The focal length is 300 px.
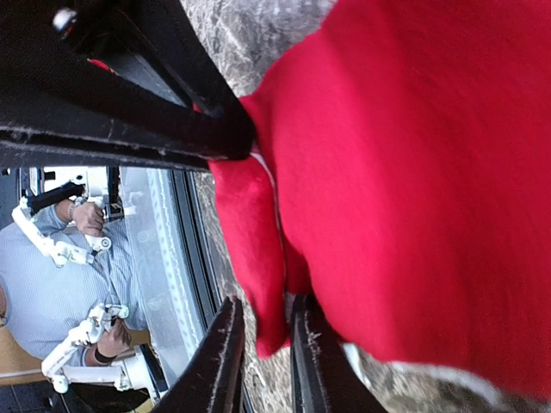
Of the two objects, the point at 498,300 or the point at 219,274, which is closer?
the point at 498,300

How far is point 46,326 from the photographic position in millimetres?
698

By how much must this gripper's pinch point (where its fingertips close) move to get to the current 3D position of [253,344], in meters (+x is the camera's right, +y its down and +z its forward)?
(-0.008, 0.036, 0.051)

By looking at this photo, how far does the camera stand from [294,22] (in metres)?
0.077

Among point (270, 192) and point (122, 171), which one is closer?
point (270, 192)

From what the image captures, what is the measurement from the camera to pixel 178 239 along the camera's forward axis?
0.707 feet

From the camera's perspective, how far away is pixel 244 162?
3.37 inches

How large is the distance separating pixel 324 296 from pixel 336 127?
0.133 feet

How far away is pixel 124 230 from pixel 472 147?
0.970 meters

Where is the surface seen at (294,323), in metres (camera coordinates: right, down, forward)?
(0.007, 0.029, 0.071)

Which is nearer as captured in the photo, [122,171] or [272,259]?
[272,259]

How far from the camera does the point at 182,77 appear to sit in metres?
0.073

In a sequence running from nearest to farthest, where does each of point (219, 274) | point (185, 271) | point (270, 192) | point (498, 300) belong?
1. point (498, 300)
2. point (270, 192)
3. point (219, 274)
4. point (185, 271)

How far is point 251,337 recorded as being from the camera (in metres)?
0.132

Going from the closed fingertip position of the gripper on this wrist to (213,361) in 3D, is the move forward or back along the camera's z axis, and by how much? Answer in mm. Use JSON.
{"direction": "back", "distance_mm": 29}

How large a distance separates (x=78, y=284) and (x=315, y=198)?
928 mm

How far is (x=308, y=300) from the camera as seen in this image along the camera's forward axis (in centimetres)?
7.3

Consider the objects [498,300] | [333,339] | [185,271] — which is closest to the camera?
[498,300]

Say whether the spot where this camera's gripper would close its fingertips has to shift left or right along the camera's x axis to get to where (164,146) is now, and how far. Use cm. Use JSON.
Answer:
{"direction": "left", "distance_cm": 2.6}

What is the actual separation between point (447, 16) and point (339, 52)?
0.080 ft

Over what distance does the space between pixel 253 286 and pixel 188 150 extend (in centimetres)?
3.9

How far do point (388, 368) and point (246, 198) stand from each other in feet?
0.194

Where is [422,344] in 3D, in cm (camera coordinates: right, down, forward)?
(3.0, 2.6, 4.7)

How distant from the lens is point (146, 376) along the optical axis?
76.3cm

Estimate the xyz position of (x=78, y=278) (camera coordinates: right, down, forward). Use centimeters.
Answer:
(-57.0, 21.6, 75.4)

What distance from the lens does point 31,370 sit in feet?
4.555

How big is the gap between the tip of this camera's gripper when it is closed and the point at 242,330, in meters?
0.011
